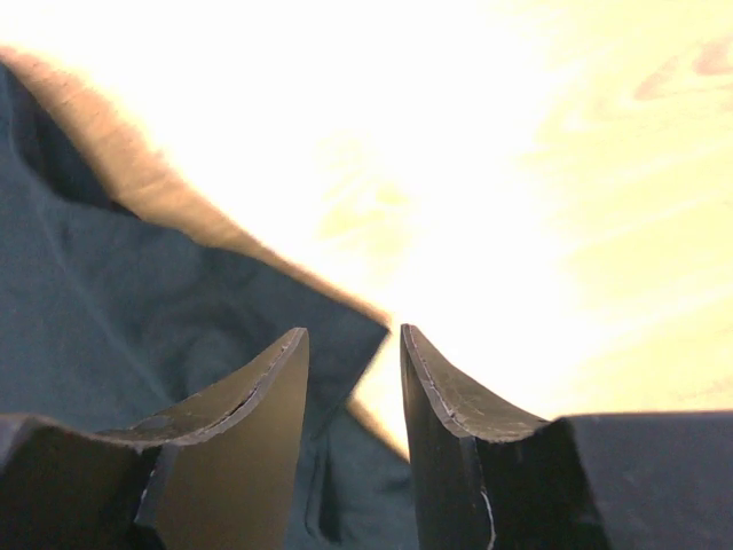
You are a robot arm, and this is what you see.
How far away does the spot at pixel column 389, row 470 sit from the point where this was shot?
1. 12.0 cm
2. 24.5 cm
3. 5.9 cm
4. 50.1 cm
2.
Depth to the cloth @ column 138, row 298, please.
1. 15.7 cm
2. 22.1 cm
2.
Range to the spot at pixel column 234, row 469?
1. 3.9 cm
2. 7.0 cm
2.
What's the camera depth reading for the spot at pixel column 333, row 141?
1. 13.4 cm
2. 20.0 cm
2.
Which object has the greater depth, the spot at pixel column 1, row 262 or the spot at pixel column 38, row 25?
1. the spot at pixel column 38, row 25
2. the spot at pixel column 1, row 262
2.
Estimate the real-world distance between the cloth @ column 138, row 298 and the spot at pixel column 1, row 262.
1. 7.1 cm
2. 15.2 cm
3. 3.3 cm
1.
